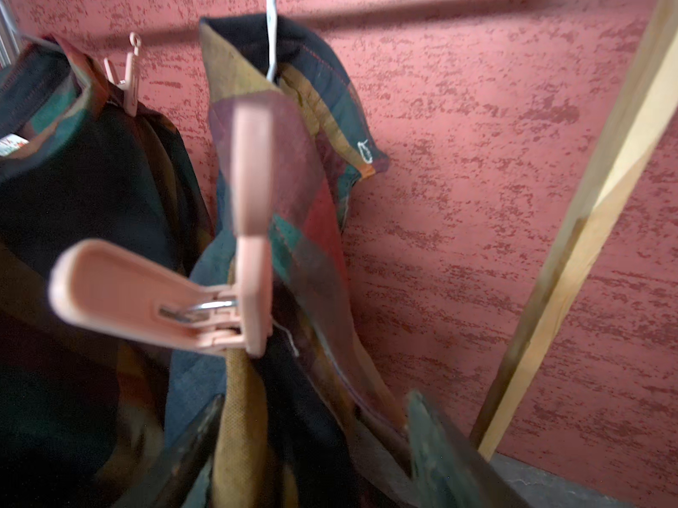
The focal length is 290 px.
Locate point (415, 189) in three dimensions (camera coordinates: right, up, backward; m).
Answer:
(0.088, 0.072, -0.345)

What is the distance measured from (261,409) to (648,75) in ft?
0.65

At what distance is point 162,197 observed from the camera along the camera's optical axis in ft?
0.98

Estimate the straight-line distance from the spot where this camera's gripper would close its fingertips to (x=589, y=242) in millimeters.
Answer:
169

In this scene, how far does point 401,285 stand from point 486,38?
0.879 ft

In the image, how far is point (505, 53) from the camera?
268 mm

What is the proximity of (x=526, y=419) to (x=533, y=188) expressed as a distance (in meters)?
0.32

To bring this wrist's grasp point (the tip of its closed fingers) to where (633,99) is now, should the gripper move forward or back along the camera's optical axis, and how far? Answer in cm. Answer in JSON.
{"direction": "forward", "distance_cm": 4.6}

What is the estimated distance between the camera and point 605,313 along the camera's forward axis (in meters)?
0.34

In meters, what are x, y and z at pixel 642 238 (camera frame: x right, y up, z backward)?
(0.289, 0.014, -0.299)

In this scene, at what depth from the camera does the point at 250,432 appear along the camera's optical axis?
0.06m

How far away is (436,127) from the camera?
1.017 ft

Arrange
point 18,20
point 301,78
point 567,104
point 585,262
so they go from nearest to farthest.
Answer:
point 301,78, point 585,262, point 567,104, point 18,20

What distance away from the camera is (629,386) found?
1.204 ft

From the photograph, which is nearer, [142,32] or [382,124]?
[382,124]

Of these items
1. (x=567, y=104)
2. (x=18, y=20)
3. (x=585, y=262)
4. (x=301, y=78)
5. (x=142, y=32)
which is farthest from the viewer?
(x=18, y=20)

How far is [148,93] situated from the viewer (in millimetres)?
412

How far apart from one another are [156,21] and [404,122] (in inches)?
14.02

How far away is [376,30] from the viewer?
0.946ft

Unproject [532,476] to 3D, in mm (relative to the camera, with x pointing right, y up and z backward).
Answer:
(286, -310, -459)

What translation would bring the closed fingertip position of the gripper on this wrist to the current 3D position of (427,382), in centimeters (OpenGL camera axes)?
(14.4, -14.0, -37.1)

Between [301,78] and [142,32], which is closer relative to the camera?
[301,78]

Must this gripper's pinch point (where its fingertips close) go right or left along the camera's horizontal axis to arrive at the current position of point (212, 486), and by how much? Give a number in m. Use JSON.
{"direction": "left", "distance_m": 0.018}

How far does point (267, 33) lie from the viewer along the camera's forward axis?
0.13m

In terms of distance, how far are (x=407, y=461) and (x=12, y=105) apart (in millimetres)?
337

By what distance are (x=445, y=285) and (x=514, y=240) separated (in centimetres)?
9.3

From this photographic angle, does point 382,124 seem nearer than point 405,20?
No
